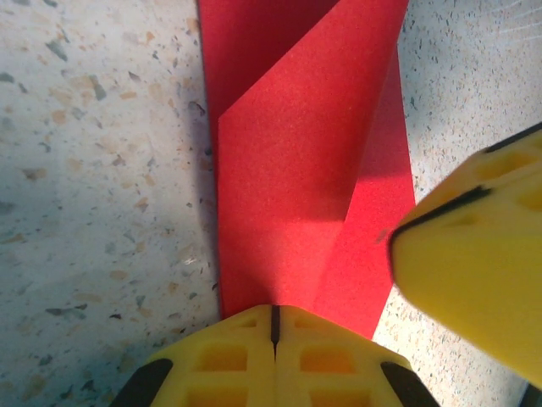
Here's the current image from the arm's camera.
Input: Does the hand have to go higher or lower in its camera image to point at the half-folded red paper near (287, 170)?
Output: Up.
